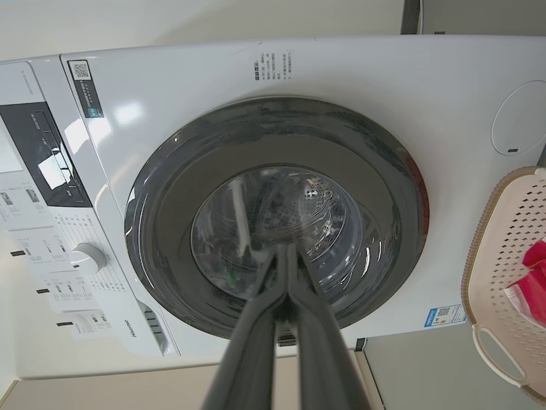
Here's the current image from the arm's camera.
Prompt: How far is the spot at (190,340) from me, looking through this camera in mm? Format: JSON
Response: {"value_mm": 632}

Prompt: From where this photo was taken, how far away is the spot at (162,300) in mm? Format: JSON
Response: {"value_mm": 531}

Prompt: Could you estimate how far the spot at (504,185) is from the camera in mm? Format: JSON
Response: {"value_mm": 406}

